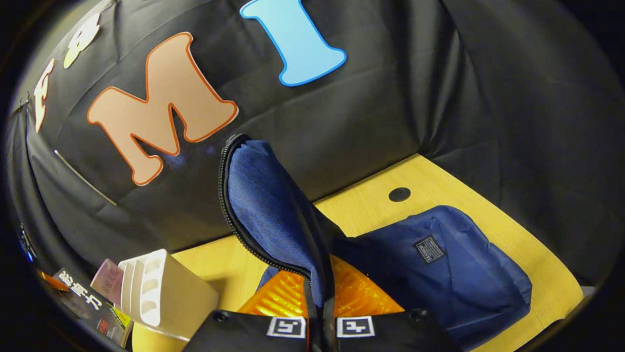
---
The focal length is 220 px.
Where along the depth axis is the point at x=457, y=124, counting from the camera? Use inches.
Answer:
18.9 in.
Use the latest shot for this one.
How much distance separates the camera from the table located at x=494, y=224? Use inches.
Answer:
10.3 in.
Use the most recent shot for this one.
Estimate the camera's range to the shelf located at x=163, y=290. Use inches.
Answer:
10.2 in.
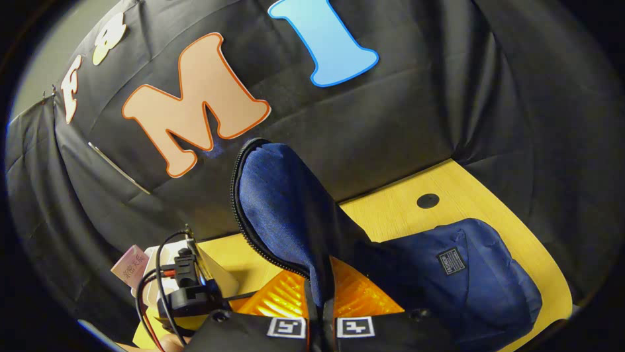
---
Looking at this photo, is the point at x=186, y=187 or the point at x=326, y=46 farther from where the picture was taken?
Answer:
The point at x=186, y=187.
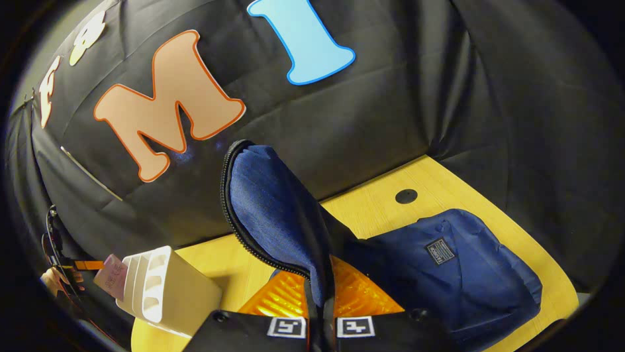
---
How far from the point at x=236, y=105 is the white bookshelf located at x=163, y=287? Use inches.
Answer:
17.0 in.
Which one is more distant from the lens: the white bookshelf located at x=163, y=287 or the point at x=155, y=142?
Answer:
The point at x=155, y=142.
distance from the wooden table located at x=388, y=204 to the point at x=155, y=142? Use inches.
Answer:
22.6 in.
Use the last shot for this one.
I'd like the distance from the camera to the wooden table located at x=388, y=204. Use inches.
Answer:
17.9 in.
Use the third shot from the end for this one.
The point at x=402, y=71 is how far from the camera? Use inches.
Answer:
16.1 in.
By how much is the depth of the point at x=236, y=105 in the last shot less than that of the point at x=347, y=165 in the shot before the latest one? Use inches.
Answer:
3.9 in.
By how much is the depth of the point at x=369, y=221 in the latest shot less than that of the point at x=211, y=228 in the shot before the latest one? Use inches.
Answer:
9.4 in.
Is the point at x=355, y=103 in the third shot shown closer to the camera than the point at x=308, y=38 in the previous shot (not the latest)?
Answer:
No.
